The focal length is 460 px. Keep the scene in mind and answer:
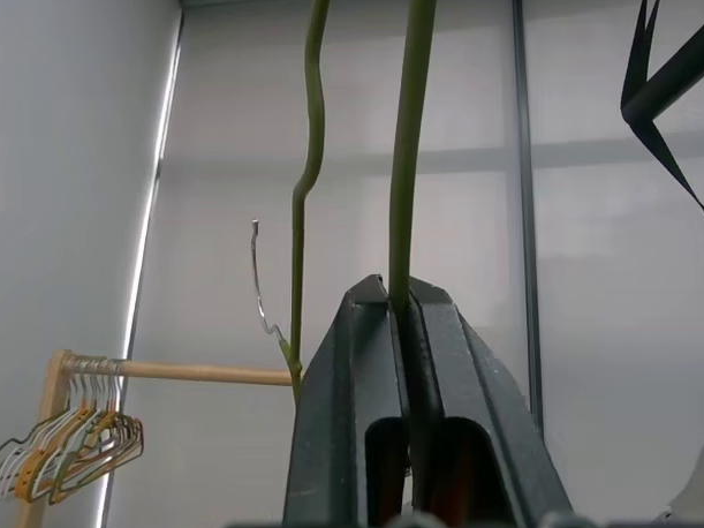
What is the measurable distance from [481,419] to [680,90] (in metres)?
0.267

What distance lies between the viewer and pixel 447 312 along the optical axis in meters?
0.077

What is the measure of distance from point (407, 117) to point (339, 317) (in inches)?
1.37

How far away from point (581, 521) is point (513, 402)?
1.6 cm

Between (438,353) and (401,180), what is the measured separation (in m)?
0.030

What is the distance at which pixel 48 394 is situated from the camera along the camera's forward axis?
0.751 m

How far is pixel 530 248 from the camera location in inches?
47.72

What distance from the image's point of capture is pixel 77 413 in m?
0.741

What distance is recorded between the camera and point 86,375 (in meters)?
0.777

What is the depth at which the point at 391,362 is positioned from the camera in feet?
0.223

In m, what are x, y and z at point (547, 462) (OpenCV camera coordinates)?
(0.027, 0.027, 0.062)

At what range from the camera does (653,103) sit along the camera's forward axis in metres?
0.265

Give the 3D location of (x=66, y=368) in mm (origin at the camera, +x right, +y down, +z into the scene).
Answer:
(-487, 178, 769)

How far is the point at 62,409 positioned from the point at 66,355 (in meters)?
0.090

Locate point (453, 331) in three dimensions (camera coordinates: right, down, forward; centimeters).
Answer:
(1.6, 1.1, 7.4)

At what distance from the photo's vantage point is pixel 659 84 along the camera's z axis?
0.832ft

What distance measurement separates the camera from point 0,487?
61.5 cm
